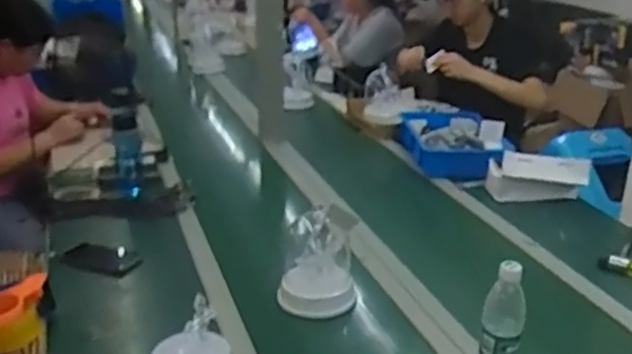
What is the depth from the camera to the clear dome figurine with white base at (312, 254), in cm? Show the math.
Edges: (317, 205), (317, 319)
Physical size parallel to the image plane ≈ 22.2 cm
Size in pixels = 319 - 205 = 114 px
Focal length ≈ 680 px
Distance from the camera = focal length × physical size / size in pixels = 680 × 22.2 / 114 = 132.4 cm
